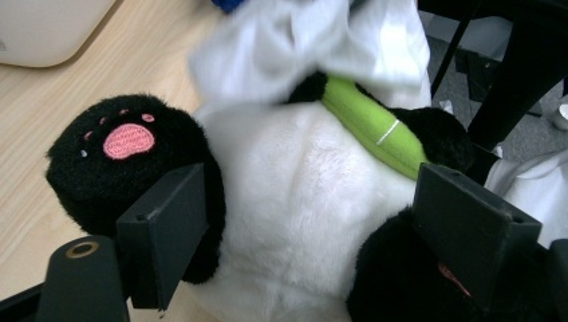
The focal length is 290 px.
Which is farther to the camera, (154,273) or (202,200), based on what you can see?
(202,200)

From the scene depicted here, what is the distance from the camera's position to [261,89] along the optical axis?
0.428 ft

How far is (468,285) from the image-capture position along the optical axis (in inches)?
2.81

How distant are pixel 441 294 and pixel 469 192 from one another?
0.027 m

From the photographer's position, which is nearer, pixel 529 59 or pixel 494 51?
pixel 529 59

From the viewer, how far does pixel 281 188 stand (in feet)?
0.361

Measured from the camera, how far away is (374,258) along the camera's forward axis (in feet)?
0.295

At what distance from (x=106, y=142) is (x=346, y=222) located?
0.082 metres

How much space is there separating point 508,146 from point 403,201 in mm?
1277

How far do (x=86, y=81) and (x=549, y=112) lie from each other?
1580mm

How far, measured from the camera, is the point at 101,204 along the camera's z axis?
80mm

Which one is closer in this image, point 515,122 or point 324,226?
point 324,226

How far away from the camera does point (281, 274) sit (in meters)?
0.110

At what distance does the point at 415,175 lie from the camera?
0.353 ft

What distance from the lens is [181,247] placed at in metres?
0.077

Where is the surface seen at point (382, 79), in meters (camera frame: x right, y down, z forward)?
(0.044, -0.036, 0.129)

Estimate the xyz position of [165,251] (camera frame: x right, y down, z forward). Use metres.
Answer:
(-0.028, 0.021, 0.068)
